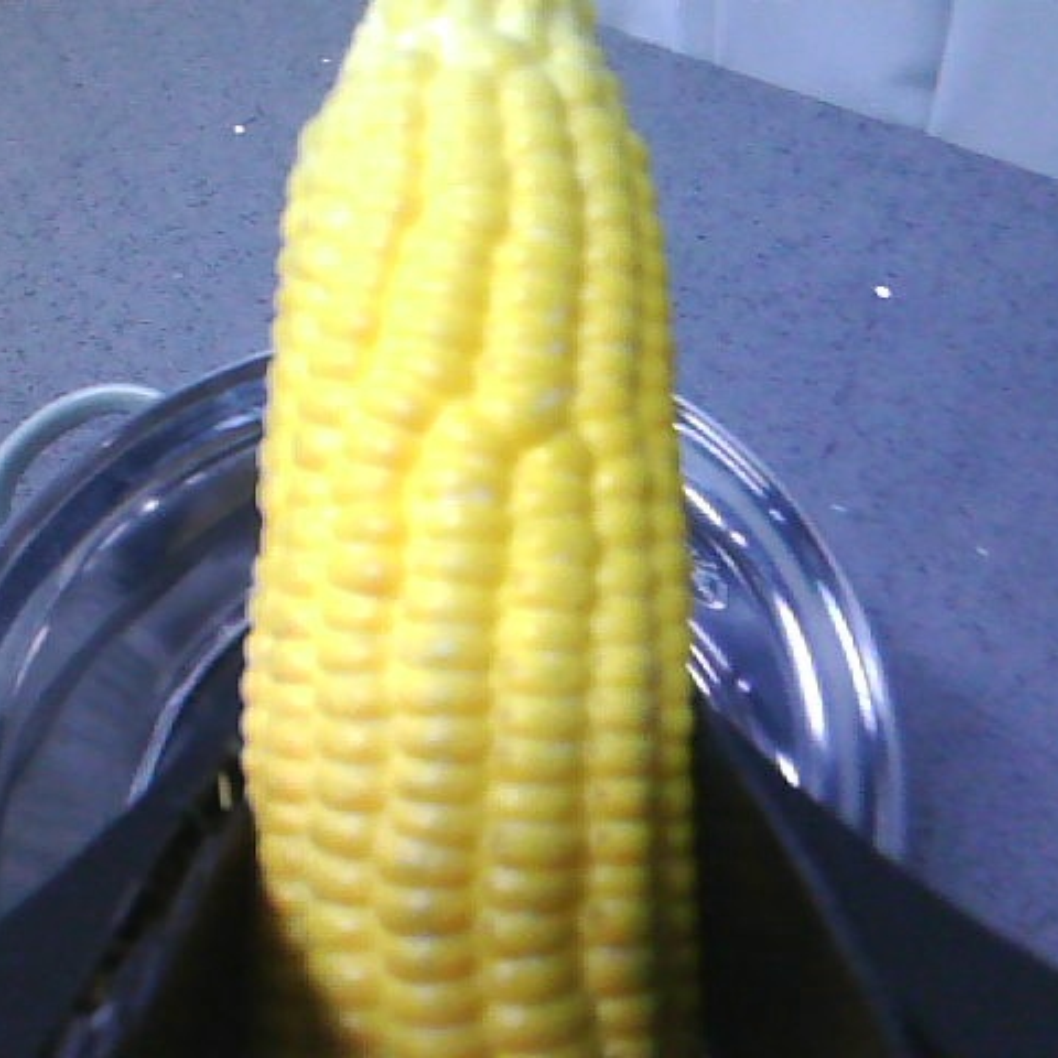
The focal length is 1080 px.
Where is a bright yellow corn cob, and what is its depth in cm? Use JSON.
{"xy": [463, 684], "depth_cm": 8.6}
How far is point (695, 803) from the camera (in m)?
0.09
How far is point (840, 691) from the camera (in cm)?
24.6
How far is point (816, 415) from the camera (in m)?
0.45
